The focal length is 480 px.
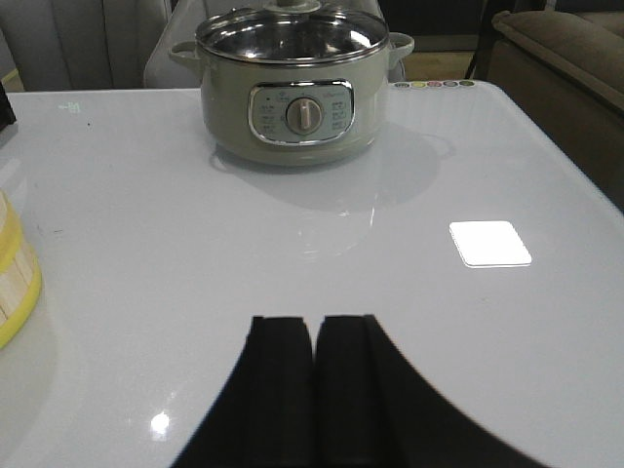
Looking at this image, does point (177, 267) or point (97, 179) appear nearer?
point (177, 267)

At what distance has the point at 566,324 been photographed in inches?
15.97

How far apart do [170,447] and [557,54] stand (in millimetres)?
1384

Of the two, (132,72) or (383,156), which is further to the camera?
(132,72)

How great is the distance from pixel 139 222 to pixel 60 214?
0.091 meters

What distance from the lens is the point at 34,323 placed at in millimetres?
408

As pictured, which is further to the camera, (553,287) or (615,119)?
(615,119)

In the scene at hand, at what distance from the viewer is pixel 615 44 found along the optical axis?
1.198 meters

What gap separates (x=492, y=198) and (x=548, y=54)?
100.0cm

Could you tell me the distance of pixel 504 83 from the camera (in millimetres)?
1581

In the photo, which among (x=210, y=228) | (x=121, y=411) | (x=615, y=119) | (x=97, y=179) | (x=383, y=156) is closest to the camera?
(x=121, y=411)

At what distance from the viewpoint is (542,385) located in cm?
35.9

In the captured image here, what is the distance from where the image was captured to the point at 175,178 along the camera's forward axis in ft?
1.948

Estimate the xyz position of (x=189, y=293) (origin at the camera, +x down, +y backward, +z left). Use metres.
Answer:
(0.064, -0.432, 0.107)

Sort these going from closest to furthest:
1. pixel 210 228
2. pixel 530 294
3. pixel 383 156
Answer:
pixel 530 294 → pixel 210 228 → pixel 383 156

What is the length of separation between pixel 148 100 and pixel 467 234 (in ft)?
1.804

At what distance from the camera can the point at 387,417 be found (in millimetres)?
80

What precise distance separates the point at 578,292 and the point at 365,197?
0.765ft

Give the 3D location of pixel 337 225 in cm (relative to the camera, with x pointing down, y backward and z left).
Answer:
(0.3, -51.1, -3.1)

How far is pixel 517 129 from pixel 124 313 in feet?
1.911

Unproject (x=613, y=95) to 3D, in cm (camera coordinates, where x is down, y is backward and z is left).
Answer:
(-28.7, -108.8, -68.5)

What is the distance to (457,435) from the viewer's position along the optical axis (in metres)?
0.072

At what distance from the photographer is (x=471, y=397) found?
0.350 metres
